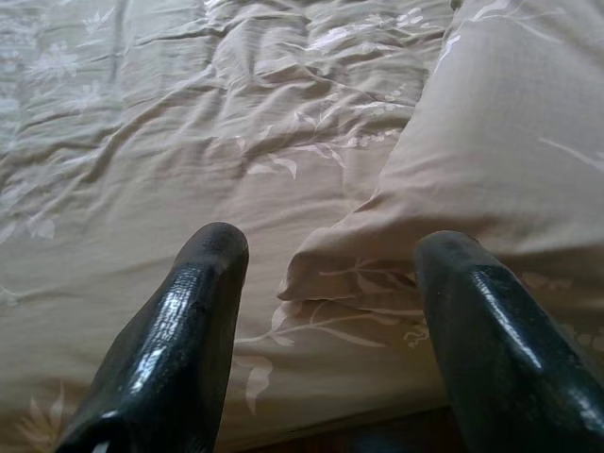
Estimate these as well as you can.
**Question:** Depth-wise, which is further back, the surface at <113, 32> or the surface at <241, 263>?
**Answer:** The surface at <113, 32>

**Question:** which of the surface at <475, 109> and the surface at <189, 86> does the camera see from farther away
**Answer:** The surface at <189, 86>

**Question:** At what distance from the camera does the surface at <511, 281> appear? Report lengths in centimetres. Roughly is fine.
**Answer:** About 7 centimeters

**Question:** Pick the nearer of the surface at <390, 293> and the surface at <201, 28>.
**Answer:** The surface at <390, 293>

